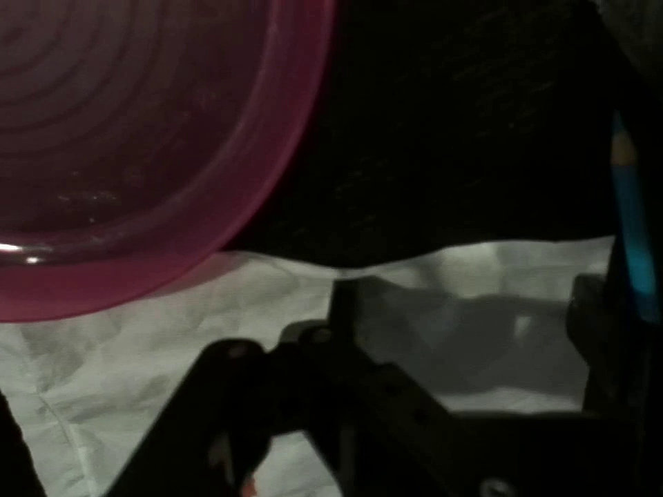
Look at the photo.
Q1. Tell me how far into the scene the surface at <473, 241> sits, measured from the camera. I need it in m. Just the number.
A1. 0.154

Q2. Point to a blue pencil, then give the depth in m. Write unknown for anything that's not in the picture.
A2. <634, 228>, 0.147 m

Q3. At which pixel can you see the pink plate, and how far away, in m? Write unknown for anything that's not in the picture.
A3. <295, 131>, 0.133 m

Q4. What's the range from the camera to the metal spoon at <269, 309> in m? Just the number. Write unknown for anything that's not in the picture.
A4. unknown

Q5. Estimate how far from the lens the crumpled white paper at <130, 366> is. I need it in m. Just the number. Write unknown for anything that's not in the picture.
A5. 0.179

